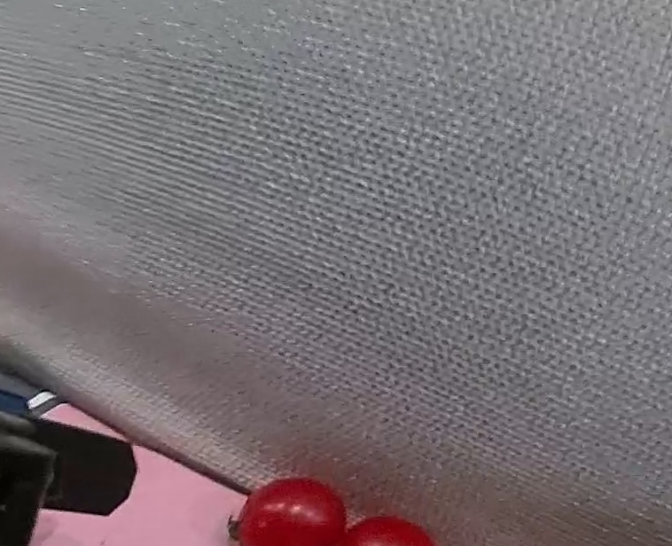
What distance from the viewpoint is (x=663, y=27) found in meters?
0.140

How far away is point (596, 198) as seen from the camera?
0.163 metres

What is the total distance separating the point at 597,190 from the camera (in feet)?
0.531

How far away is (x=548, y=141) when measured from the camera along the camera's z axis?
16.2 centimetres

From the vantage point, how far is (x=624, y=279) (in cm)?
16.6

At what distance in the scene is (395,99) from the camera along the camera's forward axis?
17.4cm

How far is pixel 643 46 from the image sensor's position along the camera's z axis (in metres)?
0.143
